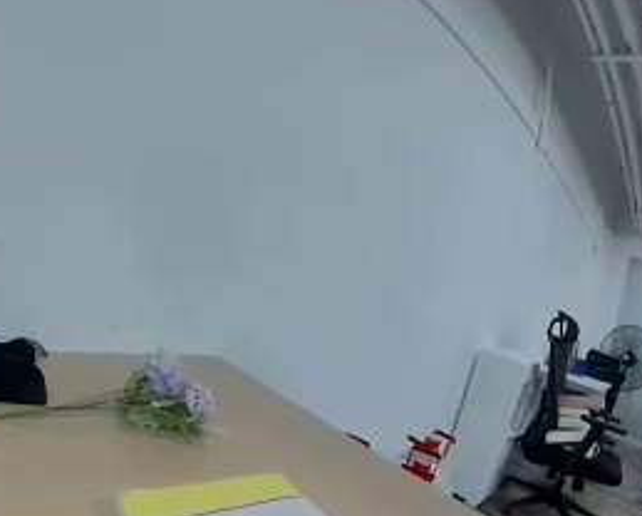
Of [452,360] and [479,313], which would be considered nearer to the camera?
[452,360]

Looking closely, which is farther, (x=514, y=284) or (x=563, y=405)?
(x=514, y=284)

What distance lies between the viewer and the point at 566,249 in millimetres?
3008

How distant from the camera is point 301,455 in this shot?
0.455 metres

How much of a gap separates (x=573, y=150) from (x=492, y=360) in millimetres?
2108

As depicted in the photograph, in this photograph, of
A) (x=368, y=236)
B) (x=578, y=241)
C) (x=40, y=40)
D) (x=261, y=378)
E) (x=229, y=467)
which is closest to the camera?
(x=229, y=467)

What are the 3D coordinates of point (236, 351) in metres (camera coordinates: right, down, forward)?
(-0.217, 0.238, 0.935)

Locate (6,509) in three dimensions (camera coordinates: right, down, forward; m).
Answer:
(-0.257, 0.195, 0.191)

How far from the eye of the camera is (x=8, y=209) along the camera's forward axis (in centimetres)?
57.2

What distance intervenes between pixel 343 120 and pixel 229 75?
0.381 meters

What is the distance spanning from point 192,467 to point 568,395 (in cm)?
215.0

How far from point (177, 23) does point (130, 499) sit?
93.3 centimetres

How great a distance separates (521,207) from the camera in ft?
7.146

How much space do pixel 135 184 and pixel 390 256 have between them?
880mm

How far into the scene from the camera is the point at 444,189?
1556 millimetres

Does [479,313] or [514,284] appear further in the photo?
[514,284]

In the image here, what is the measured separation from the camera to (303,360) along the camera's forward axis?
1.101 m

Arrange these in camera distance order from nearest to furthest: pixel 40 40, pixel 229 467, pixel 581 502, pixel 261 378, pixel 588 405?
pixel 229 467
pixel 40 40
pixel 261 378
pixel 588 405
pixel 581 502

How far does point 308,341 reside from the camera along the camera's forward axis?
110.7 centimetres

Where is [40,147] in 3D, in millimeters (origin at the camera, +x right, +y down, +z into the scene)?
(-517, -243, 610)

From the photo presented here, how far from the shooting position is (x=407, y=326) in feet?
4.802

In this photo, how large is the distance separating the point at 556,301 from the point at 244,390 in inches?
124.61

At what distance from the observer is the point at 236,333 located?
3.062ft
